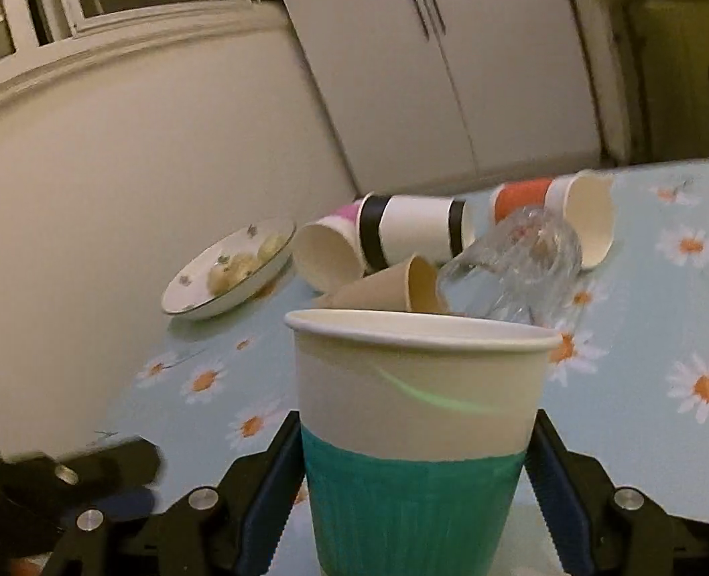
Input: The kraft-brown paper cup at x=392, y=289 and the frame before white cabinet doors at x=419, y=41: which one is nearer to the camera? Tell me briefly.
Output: The kraft-brown paper cup is closer to the camera.
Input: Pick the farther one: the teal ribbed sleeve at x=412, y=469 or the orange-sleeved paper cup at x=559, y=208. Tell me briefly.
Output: The orange-sleeved paper cup is the more distant one.
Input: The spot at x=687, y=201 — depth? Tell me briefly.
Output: 11.6 inches from the camera.
